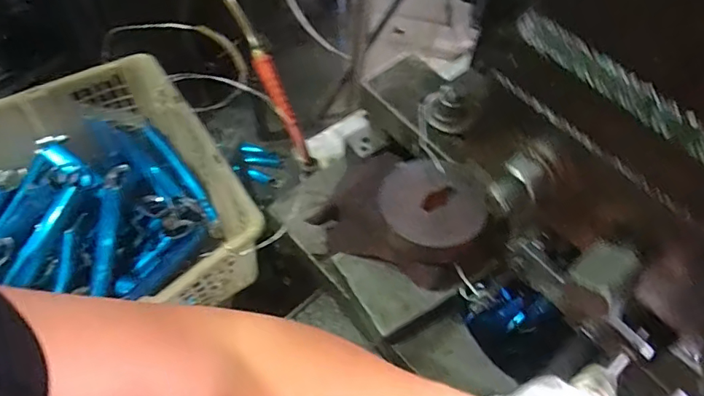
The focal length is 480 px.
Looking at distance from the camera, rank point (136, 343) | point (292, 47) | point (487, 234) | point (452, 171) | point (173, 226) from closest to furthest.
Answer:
point (136, 343), point (452, 171), point (487, 234), point (173, 226), point (292, 47)

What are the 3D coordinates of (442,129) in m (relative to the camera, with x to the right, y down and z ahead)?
(0.097, -0.073, 0.519)

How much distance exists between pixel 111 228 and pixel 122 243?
0.092 ft

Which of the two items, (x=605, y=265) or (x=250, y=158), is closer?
(x=605, y=265)

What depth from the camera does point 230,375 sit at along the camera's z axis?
11.86 inches

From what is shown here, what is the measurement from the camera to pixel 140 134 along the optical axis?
2.373 ft

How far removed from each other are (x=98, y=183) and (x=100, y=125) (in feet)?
0.43

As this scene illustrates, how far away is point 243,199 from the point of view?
54.4 centimetres

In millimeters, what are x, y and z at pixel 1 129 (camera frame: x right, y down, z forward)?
(-459, -90, 632)

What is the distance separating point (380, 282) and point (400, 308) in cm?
3.5

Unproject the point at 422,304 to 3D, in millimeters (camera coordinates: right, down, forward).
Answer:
(73, 111, 504)

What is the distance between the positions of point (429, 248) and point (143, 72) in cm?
49.9

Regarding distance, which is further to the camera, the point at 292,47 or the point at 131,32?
the point at 292,47

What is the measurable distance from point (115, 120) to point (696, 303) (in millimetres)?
736

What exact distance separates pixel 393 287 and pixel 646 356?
23.1 centimetres

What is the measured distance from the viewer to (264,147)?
151.0 cm

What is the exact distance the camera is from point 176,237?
2.131 feet

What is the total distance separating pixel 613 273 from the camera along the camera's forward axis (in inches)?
10.76

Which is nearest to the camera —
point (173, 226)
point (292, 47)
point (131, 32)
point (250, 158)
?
point (173, 226)

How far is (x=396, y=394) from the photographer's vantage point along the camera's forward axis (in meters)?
0.33

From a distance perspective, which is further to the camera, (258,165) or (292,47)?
(292,47)

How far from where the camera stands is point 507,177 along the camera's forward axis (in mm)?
306

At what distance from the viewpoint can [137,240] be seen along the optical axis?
2.051 feet
